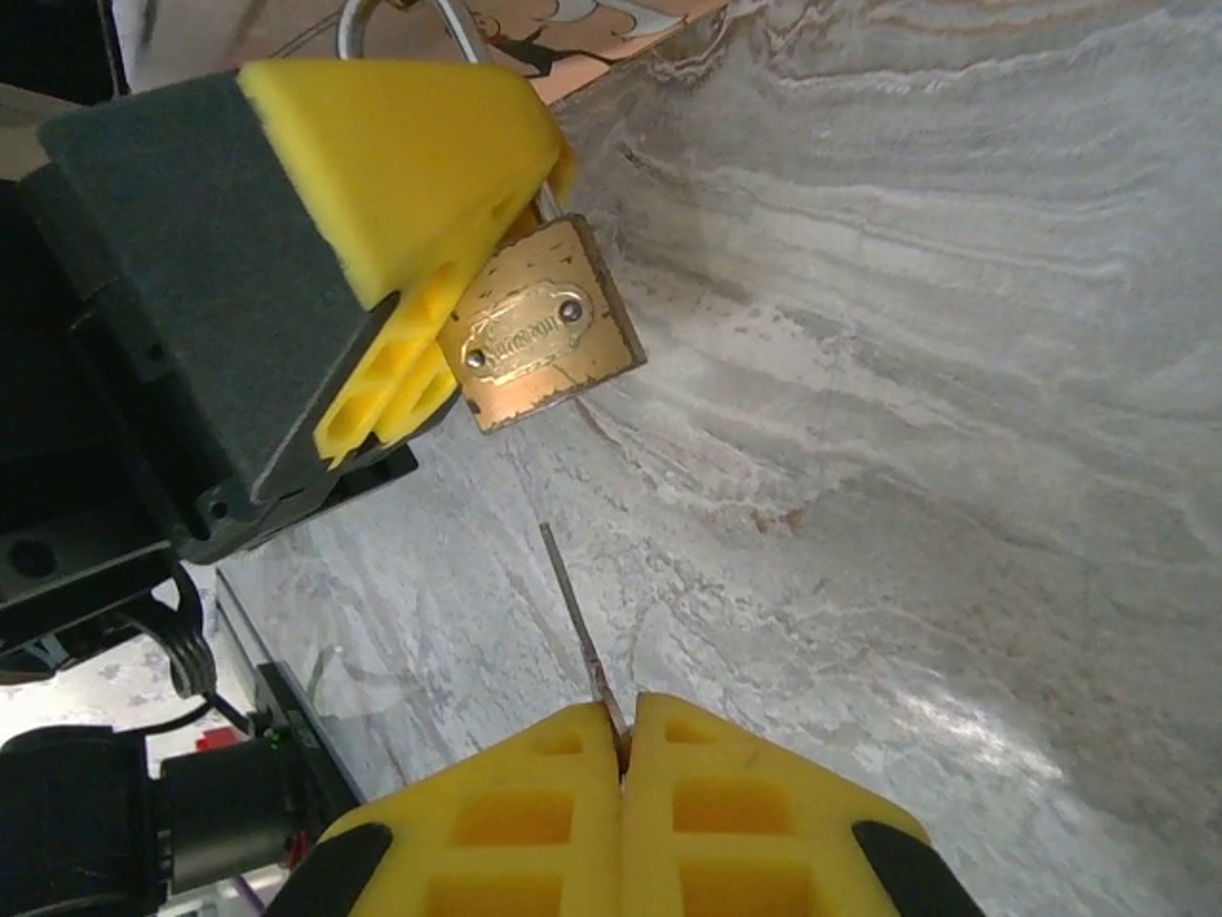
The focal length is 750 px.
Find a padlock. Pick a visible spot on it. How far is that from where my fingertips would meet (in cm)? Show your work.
Where the fingertips would meet: pixel (622, 741), depth ≈ 9.4 cm
Padlock: pixel (543, 344), depth ≈ 9.1 cm
Ahead = object depth − fingertip depth = 9.1 − 9.4 = -0.3 cm
Right of the fingertips ≈ -1.0 cm
Down from the fingertips ≈ -4.9 cm
Total distance = √(ahead² + right² + down²) = √((-0.3)² + (-1.0)² + (-4.9)²) = 5.0 cm
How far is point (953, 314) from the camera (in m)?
0.102
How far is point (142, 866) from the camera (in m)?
0.320
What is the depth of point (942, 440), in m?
0.103
